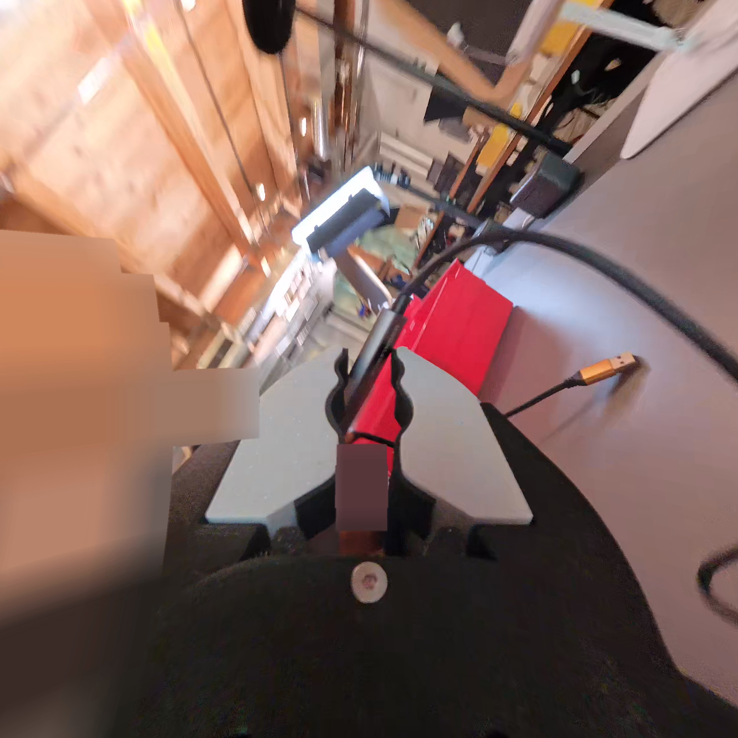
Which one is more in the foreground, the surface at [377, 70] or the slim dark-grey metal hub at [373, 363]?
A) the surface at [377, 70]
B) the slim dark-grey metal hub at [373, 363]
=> B
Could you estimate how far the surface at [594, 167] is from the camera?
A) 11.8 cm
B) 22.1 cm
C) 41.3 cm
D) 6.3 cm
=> C
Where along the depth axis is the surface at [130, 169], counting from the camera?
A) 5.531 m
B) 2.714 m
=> B
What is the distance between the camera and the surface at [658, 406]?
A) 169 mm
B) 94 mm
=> A
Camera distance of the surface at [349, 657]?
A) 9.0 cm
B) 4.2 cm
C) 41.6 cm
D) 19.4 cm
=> B
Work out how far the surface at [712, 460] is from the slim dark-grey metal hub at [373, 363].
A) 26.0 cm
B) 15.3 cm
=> B
